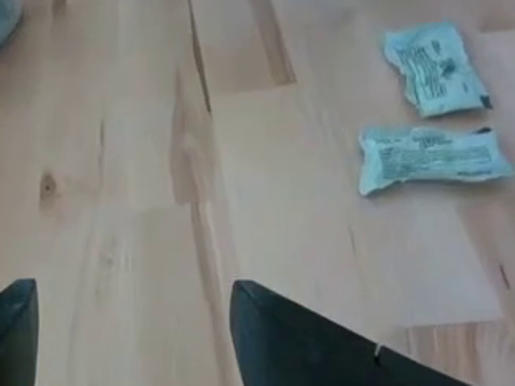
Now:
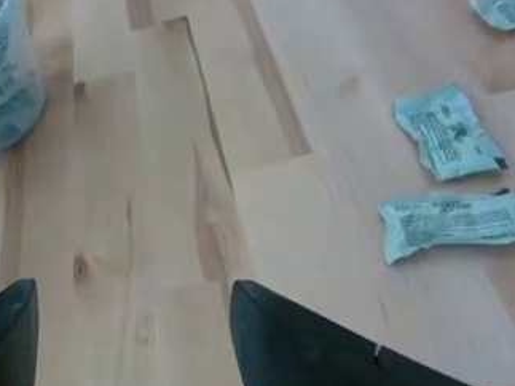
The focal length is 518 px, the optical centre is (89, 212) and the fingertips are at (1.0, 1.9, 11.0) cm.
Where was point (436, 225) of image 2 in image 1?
[414, 159]
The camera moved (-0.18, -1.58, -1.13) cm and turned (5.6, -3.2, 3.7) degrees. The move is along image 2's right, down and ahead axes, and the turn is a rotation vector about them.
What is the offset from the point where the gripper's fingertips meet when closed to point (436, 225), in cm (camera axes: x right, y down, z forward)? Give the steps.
In image 1: (414, 159)
Lens distortion: small
With the camera's turn undone = (414, 159) rotated by (-5.6, 3.2, -3.7) degrees = (451, 186)
Shift in y = 186 - 225 = -39 px
Pixels from centre = 186 - 212 = -26 px
Depth = (focal length * move down - pixels from centre * move ahead) / shift = (518 * (-1.58) - (-26) * (-1.13)) / (-39) = (-818.44 - 29.38) / (-39) = -847.82 / (-39) = 21.7 cm
Right of the camera: about 14.7 cm
Down from the camera: about 0.5 cm
Offset = (right, down, depth) - fingertips = (14.7, 0.5, 21.7) - (1.0, 1.9, 11.0) = (13.7, -1.4, 10.7) cm
Between the fingers? no
